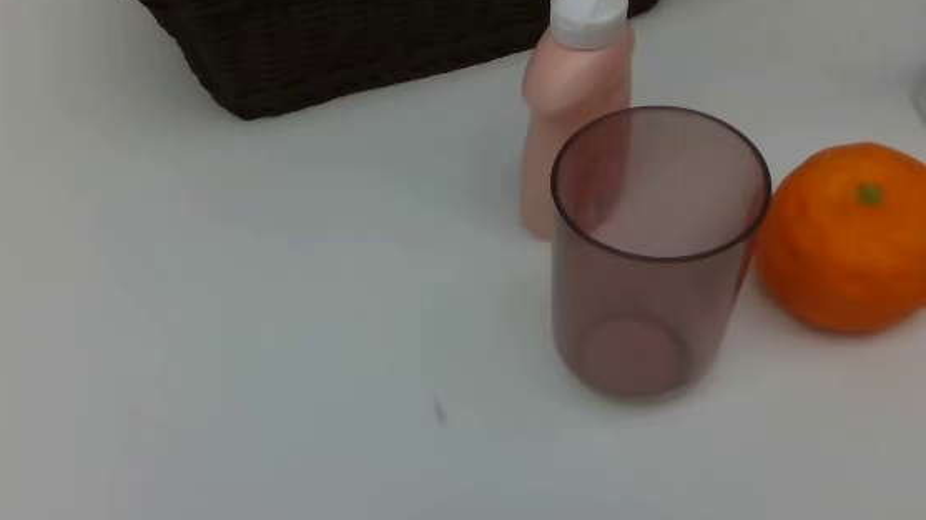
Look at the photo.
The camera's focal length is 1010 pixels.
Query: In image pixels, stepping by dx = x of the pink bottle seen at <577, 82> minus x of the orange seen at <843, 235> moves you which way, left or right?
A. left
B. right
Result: A
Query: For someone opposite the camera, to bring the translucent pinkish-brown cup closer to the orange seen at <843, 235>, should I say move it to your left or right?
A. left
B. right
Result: A
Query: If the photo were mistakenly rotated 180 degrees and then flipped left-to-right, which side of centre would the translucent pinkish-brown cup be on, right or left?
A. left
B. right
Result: B
